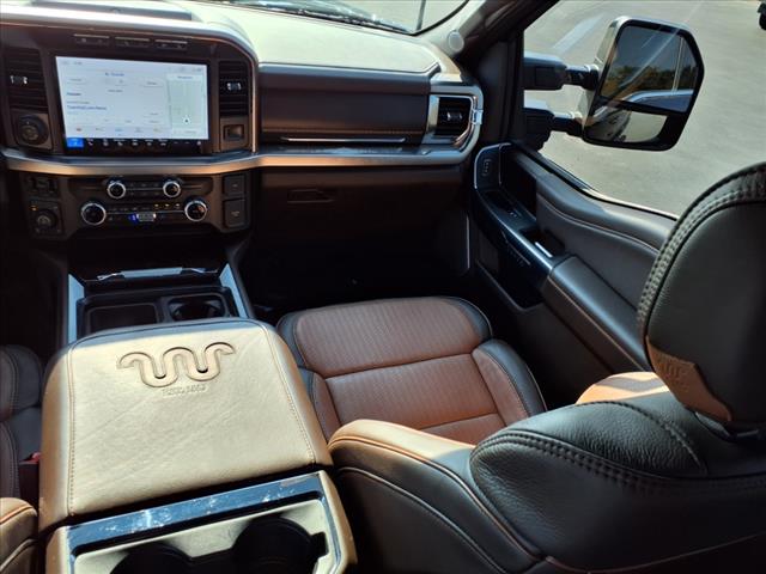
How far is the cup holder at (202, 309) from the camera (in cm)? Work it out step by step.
Opposite edges: (168, 310), (226, 306)
Real size ≈ 11.8 cm
Size in pixels = √((226 − 168)² + (310 − 306)²) = 58 px
Focal length ≈ 600 px
Distance from the camera = focal length × real size ÷ size in pixels = 600 × 11.8 ÷ 58 = 122.1 cm
